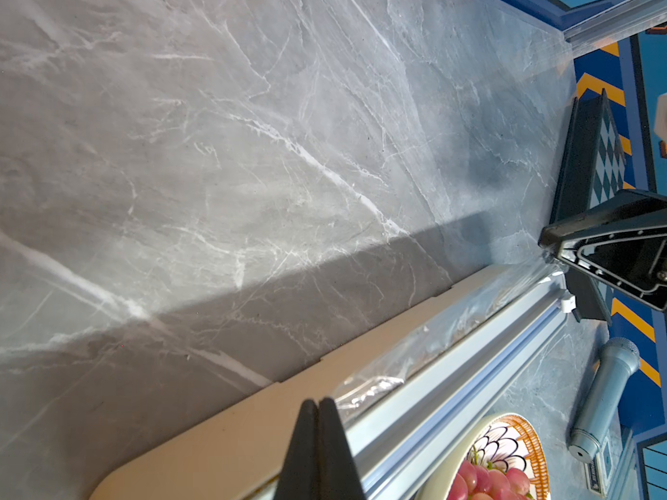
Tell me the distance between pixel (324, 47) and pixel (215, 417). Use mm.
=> About 214 mm, straight-line.
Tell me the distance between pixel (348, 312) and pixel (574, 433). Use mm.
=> About 441 mm, straight-line.
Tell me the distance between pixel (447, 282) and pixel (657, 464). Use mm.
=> About 752 mm, straight-line.
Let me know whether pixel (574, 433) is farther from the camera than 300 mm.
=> Yes
